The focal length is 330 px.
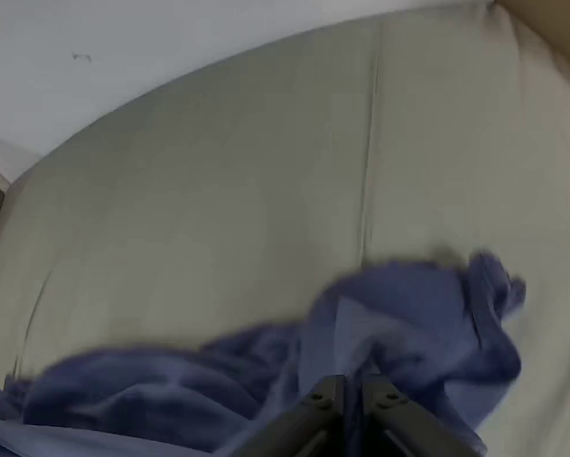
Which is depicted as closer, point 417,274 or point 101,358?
point 417,274

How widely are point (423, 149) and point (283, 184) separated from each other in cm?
15.4

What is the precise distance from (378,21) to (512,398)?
64.1 cm

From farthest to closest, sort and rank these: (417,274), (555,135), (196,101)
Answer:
(196,101)
(555,135)
(417,274)

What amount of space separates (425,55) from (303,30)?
0.30 meters

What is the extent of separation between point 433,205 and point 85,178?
1.995 ft

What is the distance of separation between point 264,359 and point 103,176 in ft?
1.55

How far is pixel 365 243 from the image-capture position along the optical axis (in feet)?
0.92

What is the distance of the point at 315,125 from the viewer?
401mm

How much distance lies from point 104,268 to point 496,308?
43.8cm

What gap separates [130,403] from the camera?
0.840 feet

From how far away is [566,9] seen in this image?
0.989ft

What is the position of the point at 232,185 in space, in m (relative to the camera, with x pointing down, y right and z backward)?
(-0.050, -0.062, -0.389)

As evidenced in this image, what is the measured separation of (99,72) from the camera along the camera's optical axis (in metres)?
0.68

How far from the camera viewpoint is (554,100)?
0.978ft

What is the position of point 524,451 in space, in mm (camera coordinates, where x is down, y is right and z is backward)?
(149, 150, -143)

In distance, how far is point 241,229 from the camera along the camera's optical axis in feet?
1.13

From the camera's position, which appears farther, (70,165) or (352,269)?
(70,165)

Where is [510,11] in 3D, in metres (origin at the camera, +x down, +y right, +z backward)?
(-0.448, 0.420, -0.460)

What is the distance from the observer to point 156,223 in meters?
0.40

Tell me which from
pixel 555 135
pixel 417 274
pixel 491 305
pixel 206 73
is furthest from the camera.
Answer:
pixel 206 73

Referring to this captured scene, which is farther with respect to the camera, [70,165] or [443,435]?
[70,165]

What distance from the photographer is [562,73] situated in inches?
12.60
